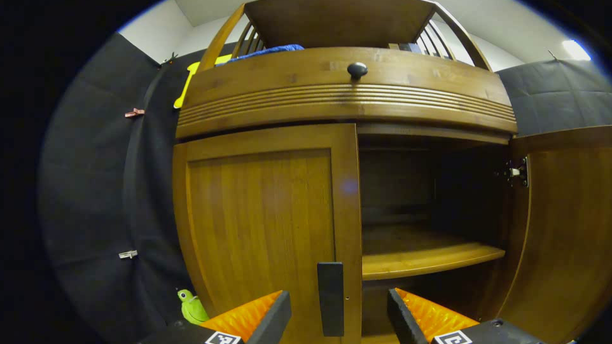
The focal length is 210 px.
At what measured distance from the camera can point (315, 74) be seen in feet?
0.870

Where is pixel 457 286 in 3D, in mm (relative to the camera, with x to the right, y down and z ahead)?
(374, 319, 324)

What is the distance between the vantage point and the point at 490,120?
0.686ft

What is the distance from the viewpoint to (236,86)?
0.282 m

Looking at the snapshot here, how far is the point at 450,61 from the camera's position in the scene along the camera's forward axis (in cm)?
23.1

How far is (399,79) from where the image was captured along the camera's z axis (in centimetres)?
24.3

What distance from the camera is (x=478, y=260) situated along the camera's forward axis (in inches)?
8.13

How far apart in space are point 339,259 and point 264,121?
23.1cm

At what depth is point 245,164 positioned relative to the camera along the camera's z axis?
10.49 inches

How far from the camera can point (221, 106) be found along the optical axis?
11.01 inches

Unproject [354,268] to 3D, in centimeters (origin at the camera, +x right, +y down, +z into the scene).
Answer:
(6.1, 14.3, 23.5)

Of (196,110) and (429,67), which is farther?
(196,110)

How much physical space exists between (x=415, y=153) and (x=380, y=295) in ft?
1.792

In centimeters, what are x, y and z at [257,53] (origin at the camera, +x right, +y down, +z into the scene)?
(-10.9, -27.5, 34.1)

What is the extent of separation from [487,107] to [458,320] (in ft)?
1.107

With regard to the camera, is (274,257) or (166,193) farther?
(166,193)

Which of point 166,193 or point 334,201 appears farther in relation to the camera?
point 166,193

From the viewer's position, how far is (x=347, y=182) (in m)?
0.245

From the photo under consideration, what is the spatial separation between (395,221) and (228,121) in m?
0.535

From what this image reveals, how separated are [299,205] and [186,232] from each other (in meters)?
0.193

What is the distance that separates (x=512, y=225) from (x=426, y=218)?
0.353 m
